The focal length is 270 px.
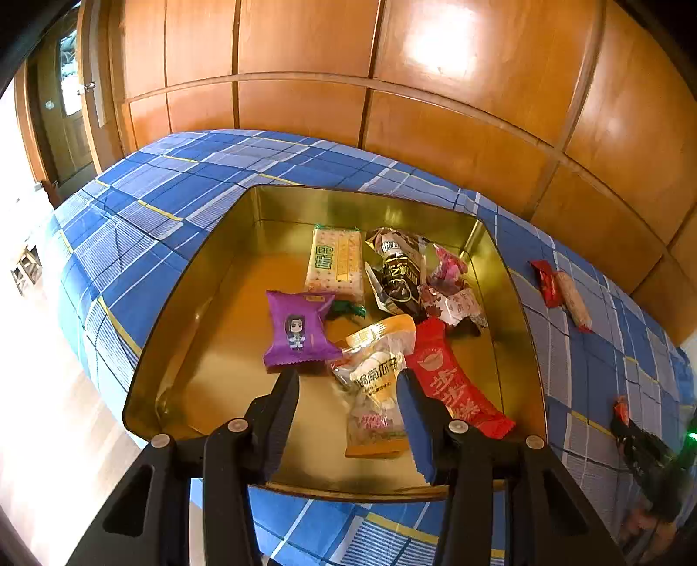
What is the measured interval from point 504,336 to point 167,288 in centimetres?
33.3

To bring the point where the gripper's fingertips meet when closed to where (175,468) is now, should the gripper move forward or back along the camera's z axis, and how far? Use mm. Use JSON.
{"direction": "back", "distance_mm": 75}

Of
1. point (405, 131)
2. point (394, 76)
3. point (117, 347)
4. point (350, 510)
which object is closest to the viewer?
point (350, 510)

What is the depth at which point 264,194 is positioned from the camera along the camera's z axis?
0.280 metres

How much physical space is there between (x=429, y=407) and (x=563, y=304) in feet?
1.148

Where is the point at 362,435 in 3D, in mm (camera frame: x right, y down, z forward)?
(11, 87, 162)

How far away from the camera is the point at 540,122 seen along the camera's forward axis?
30.2 cm

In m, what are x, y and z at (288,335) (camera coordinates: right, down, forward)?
(-0.040, 0.022, 0.182)

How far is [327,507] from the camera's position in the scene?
0.462ft

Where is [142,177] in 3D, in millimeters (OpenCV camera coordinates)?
(-431, -266, 395)

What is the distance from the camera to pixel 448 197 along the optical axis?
396mm

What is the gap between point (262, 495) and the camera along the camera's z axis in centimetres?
14.2

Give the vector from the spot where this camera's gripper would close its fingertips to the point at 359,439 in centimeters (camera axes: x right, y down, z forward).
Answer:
(0.9, 5.7, 3.3)

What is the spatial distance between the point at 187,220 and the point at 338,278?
240mm

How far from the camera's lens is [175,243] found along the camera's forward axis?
0.900 feet

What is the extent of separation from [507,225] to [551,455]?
0.428 meters

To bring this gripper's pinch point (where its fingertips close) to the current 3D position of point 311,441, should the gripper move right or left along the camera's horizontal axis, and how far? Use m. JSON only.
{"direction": "left", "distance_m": 0.024}

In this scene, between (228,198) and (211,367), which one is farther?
(228,198)

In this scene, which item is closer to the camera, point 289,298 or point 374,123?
point 289,298

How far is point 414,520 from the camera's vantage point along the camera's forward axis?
0.136 m

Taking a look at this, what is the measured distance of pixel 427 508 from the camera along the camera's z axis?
141mm

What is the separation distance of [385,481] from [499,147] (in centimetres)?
54.1

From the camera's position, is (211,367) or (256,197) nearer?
(211,367)

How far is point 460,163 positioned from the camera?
1.456 feet

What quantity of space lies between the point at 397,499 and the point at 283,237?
27.4 cm

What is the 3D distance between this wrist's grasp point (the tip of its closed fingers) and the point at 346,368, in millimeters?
51

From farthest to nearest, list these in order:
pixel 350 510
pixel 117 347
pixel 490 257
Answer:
pixel 490 257, pixel 117 347, pixel 350 510
